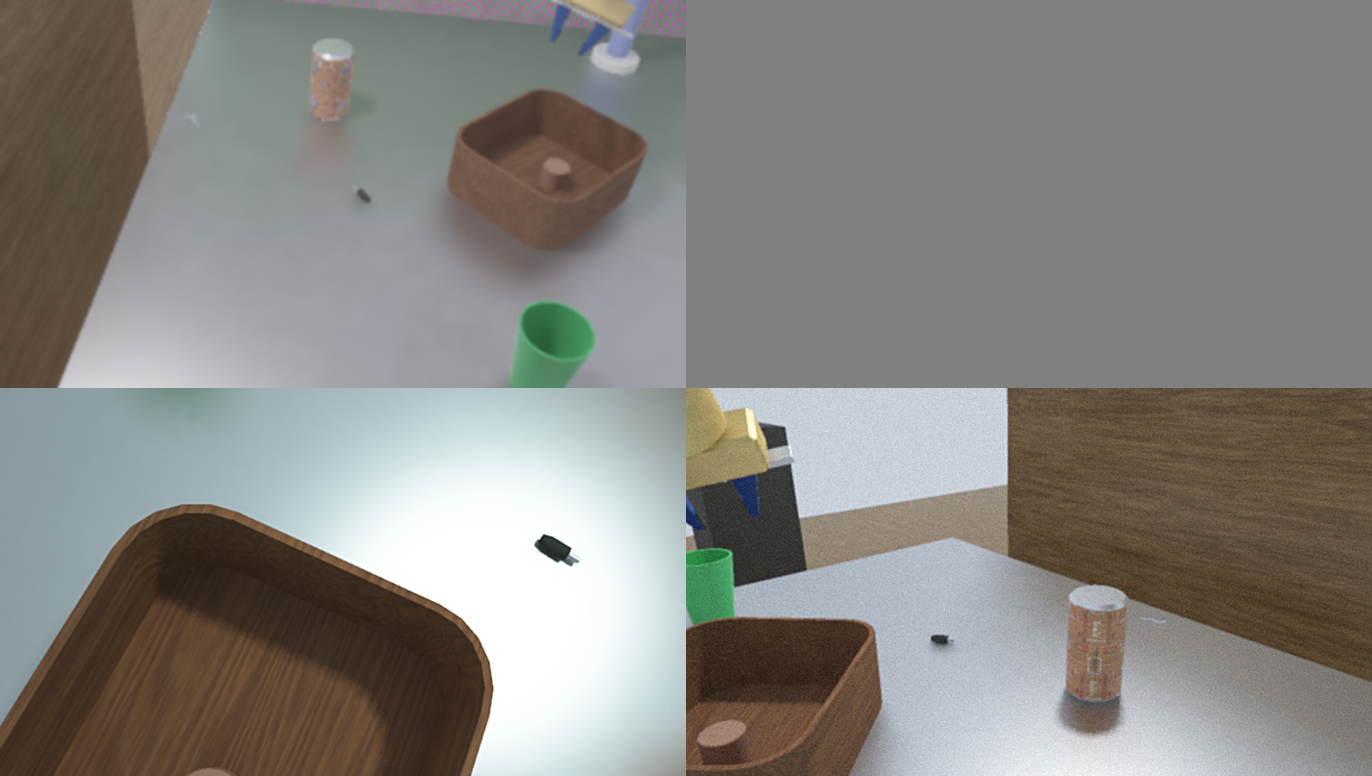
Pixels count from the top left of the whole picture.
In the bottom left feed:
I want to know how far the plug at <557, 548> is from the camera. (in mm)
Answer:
In this image, the depth of the plug at <557, 548> is roughly 404 millimetres.
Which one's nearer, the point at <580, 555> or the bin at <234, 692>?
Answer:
In the depth comparison of the point at <580, 555> and the bin at <234, 692>, the closer one is the bin at <234, 692>.
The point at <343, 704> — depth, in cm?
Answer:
The distance from the camera to the point at <343, 704> is 35.5 centimetres.
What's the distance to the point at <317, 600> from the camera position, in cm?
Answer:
From the viewpoint of this photo, the point at <317, 600> is 36.0 centimetres away.
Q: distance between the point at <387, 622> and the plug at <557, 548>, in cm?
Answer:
The actual distance between the point at <387, 622> and the plug at <557, 548> is close to 15.6 centimetres.
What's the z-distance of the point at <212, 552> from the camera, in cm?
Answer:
From the viewpoint of this photo, the point at <212, 552> is 34.7 centimetres away.
